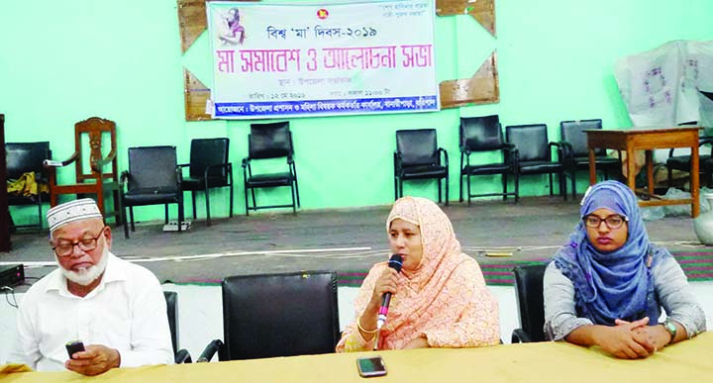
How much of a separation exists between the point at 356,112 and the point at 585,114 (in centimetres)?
232

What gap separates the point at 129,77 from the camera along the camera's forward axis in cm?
638

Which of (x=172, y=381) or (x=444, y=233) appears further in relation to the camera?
(x=444, y=233)

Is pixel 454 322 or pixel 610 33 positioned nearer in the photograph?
pixel 454 322

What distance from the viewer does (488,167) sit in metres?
6.10

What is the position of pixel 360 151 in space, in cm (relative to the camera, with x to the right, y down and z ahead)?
(4, -40, 664)

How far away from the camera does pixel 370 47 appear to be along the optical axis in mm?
6457

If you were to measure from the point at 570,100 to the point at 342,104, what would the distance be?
2.30 m

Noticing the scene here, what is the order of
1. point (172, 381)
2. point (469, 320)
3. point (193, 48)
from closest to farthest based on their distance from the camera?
point (172, 381), point (469, 320), point (193, 48)

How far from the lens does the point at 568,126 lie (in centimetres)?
648

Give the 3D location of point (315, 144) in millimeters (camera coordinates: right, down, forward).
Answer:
(-408, -462, 6605)

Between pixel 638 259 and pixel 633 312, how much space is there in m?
0.15

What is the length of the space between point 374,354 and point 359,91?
5245 mm

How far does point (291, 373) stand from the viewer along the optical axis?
136cm

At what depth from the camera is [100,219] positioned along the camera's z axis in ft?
6.21

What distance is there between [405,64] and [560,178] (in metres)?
1.84

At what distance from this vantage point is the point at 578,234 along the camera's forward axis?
1.94 meters

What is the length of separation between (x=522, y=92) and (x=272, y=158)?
2572 mm

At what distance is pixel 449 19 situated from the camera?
6531 mm

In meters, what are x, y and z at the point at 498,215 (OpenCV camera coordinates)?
(1.17, 0.20, 5.48)

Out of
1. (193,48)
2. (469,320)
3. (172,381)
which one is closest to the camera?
(172,381)

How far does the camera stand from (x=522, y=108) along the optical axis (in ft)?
21.9

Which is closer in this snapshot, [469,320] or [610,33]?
[469,320]
